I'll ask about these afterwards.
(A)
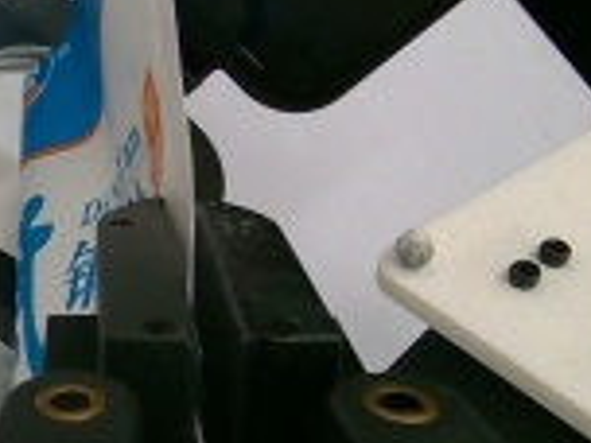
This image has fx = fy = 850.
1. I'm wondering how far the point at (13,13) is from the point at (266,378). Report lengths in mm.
about 142 millimeters
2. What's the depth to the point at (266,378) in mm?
about 82 millimeters
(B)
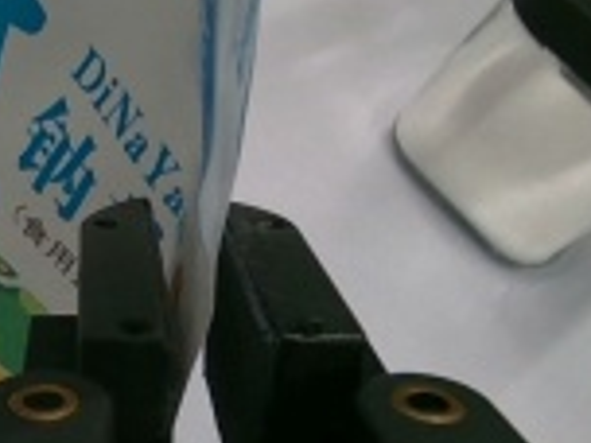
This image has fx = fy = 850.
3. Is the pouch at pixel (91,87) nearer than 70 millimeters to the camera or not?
nope
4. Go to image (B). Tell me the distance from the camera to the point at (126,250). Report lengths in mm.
about 91 millimeters
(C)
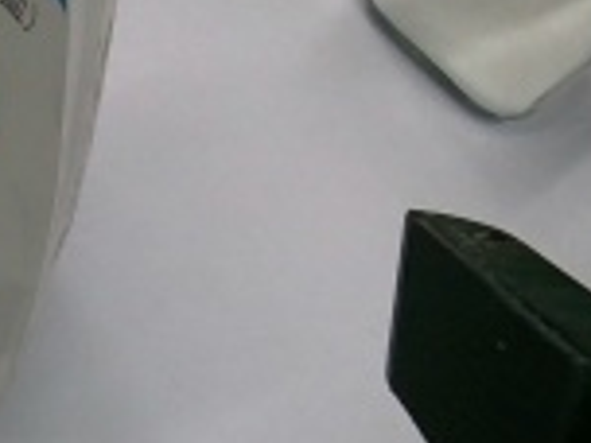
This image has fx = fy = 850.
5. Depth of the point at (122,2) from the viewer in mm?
about 251 millimeters
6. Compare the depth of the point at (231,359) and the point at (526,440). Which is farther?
the point at (231,359)
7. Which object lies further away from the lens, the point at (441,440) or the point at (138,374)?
the point at (138,374)
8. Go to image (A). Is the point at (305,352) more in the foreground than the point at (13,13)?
yep
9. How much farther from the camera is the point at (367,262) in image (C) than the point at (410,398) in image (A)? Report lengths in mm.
161 millimeters
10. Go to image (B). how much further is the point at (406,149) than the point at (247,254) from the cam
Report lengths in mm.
about 210 millimeters
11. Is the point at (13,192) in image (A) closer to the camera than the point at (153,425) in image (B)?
nope
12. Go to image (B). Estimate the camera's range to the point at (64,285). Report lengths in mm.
about 113 millimeters
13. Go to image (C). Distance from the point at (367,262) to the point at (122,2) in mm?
about 105 millimeters
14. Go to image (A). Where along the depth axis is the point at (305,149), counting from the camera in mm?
about 356 millimeters
